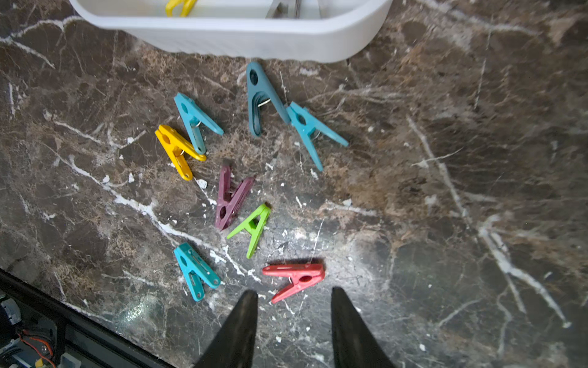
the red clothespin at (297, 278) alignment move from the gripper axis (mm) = right by 3 and down by 60
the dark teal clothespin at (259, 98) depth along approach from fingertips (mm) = 127
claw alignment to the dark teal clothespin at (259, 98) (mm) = left by 30 and up by 69
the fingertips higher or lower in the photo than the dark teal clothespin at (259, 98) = lower
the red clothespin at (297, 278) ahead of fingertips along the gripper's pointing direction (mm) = 62
